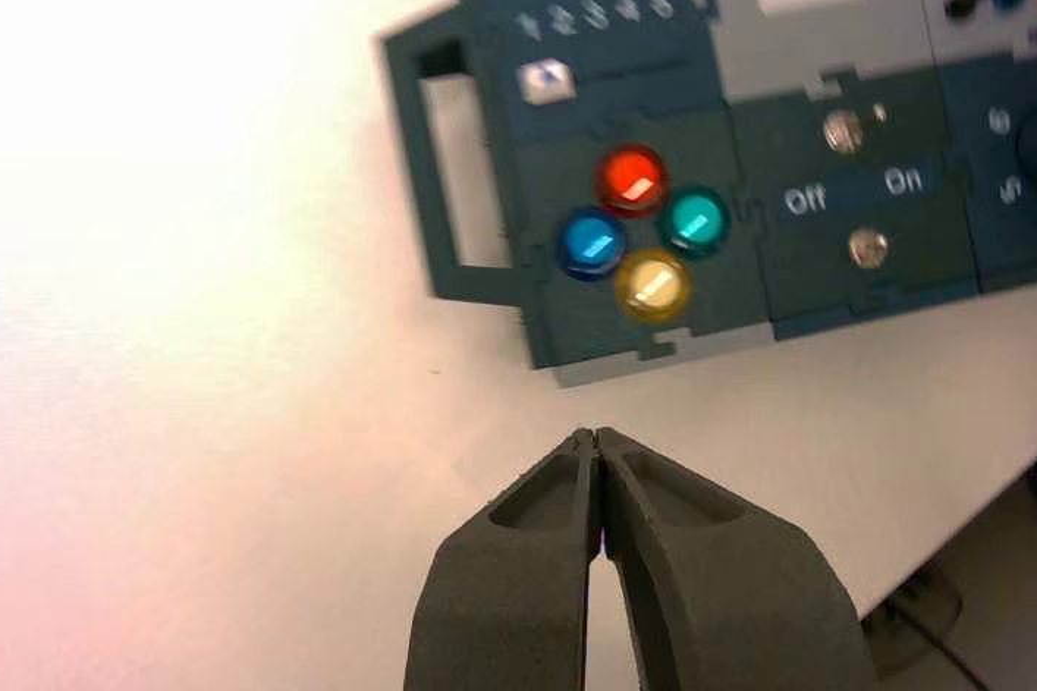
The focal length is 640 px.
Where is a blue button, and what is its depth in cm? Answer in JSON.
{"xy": [593, 239], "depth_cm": 27.7}
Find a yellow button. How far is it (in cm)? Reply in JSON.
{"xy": [653, 279], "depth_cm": 27.9}
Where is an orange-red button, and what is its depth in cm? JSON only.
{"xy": [631, 173], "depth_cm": 27.7}
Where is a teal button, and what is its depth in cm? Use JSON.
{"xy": [695, 220], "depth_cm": 27.8}
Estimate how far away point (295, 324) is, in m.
0.369
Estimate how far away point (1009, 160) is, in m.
0.293
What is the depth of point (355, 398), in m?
0.371
